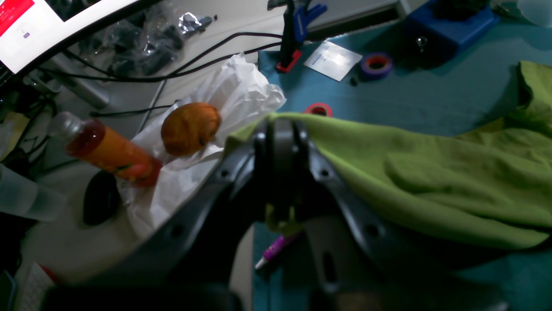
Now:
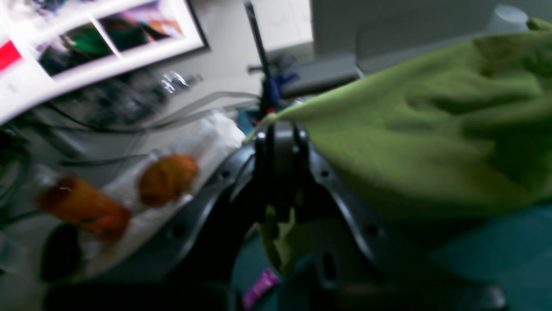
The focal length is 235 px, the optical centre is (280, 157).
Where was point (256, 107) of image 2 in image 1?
[279, 49]
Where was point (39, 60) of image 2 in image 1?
[47, 0]
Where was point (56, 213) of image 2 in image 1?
[91, 161]
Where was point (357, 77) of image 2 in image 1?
[399, 8]
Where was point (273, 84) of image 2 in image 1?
[298, 21]
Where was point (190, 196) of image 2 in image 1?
[216, 146]
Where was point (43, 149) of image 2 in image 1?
[71, 100]
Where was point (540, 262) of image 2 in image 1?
out of view
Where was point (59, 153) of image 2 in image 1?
[87, 105]
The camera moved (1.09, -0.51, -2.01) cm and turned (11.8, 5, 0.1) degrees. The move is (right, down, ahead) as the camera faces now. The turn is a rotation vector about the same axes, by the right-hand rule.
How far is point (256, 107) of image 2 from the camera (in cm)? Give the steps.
Match in image 1: (279, 49)
Lens distortion: small
Corrected for the turn = (279, 49) rotated by (-11.8, -5, -0.1) degrees = (259, 103)
Shift in y = 103 - 107 = -4 px, too small to triangulate
Depth by eye ≈ 52.9 cm
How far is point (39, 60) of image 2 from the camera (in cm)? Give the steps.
Match in image 1: (47, 0)
Lens distortion: too large to triangulate
Depth by eye ≈ 38.8 cm
